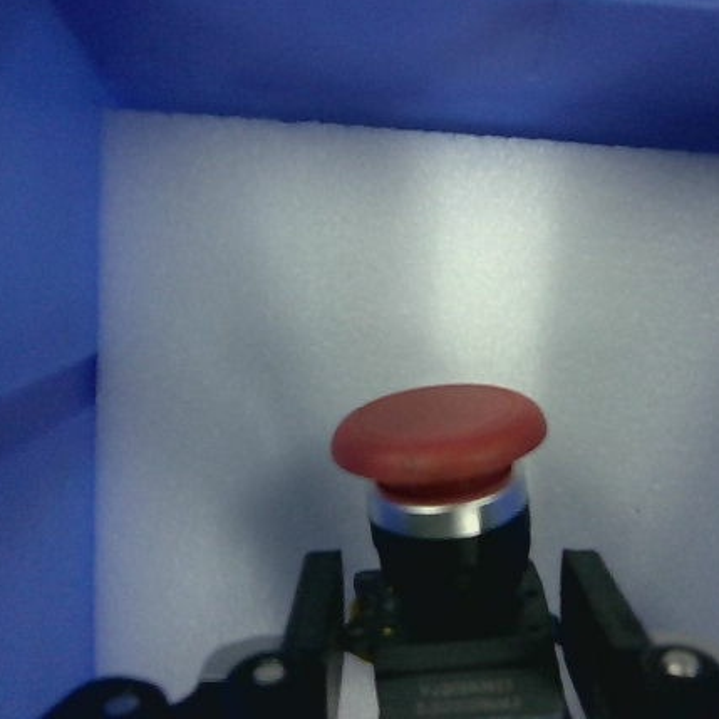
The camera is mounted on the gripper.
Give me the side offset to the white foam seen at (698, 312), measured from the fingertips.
right: 0.054 meters

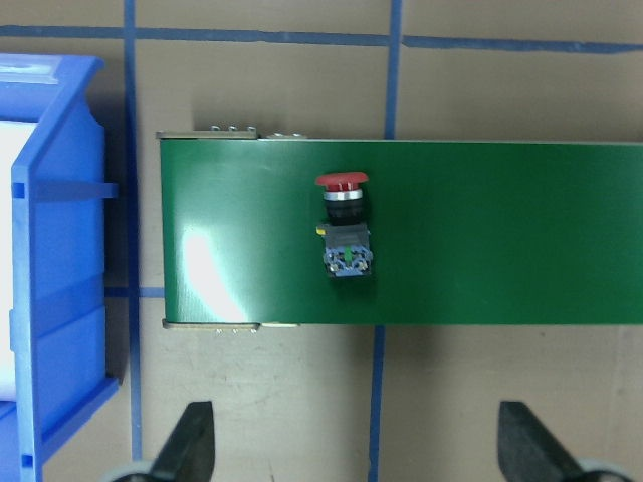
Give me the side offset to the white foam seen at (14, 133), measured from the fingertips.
left: 0.282 meters

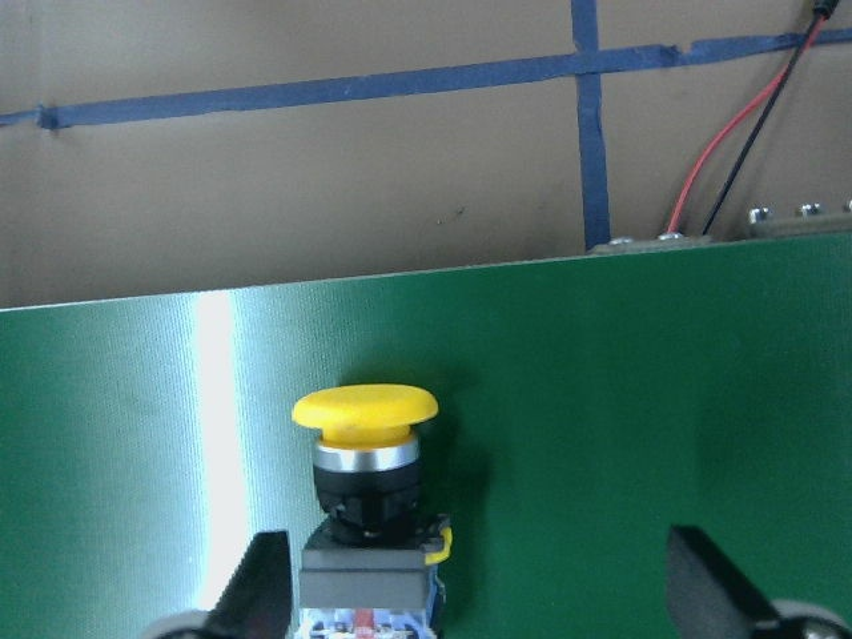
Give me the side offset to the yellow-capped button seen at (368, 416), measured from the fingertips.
left: 0.028 meters

